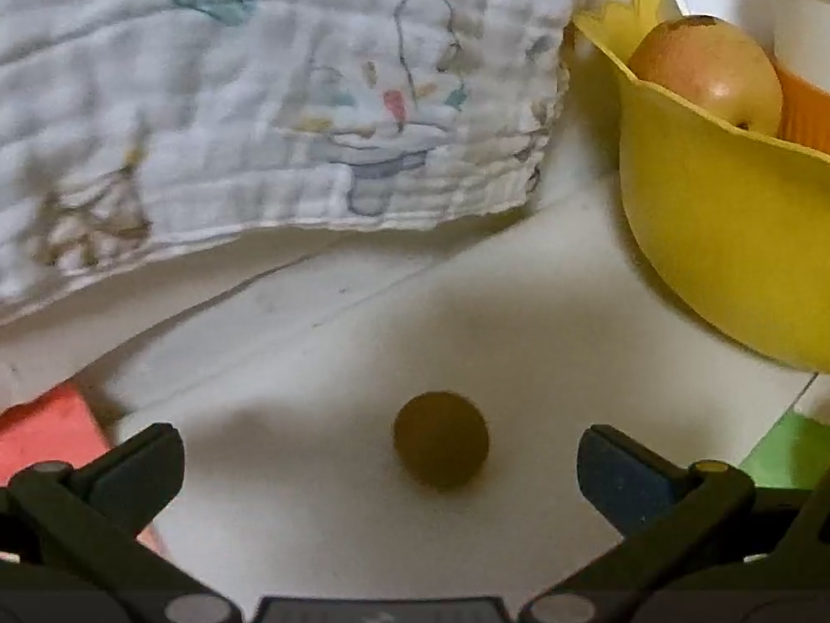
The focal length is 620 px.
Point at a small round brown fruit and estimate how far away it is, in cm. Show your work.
Location: (442, 440)
Endpoints: (406, 470), (475, 408)
Size in pixels = √((475 − 406)² + (470 − 408)²) = 93 px
Physical size ≈ 2.8 cm
Distance from the camera = focal length × physical size / size in pixels = 620 × 2.8 / 93 = 18.7 cm
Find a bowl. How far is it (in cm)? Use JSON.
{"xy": [792, 247], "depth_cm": 15.4}
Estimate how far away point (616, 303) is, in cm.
23.4
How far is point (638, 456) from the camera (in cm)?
10.9
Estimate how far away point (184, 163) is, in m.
0.143
